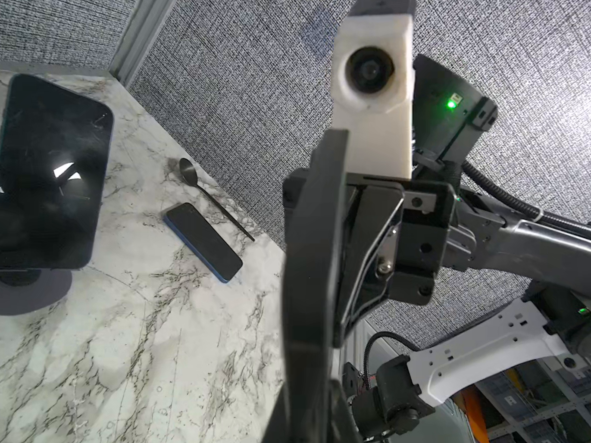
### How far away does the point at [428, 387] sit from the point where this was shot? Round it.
about 16 in

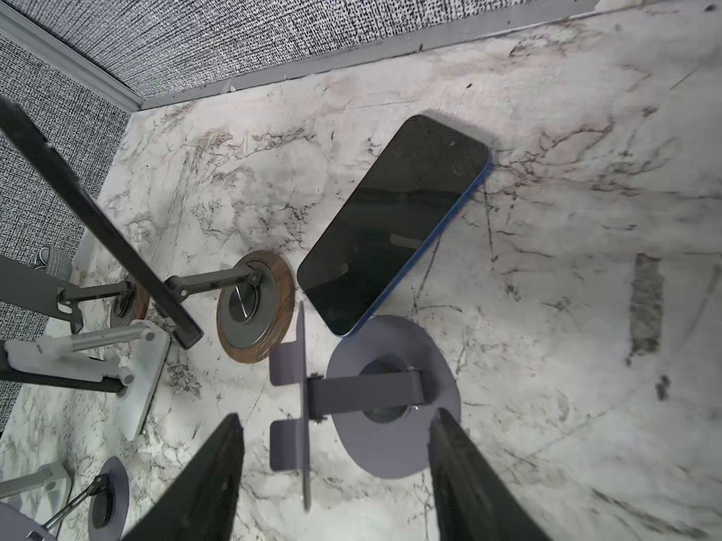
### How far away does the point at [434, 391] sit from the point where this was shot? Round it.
about 7 in

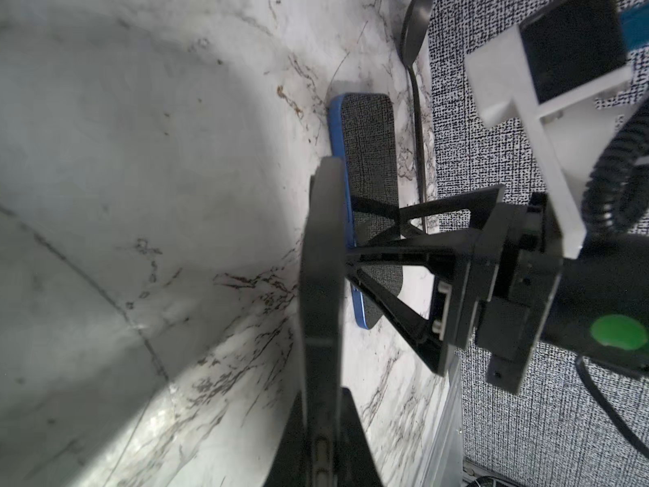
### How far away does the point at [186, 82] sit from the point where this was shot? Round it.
about 4 in

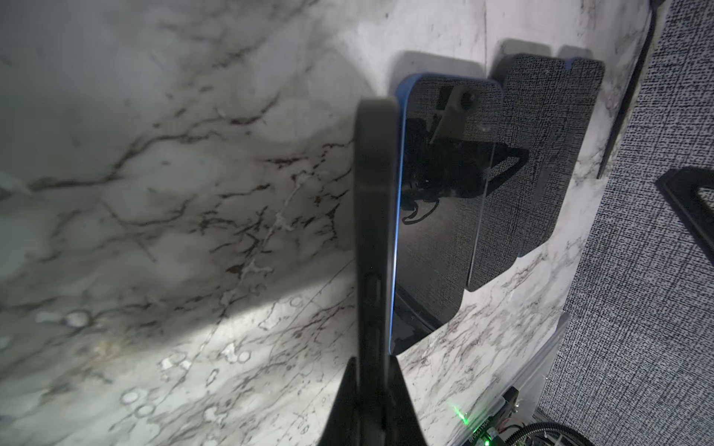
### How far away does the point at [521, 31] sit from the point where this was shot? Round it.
about 6 in

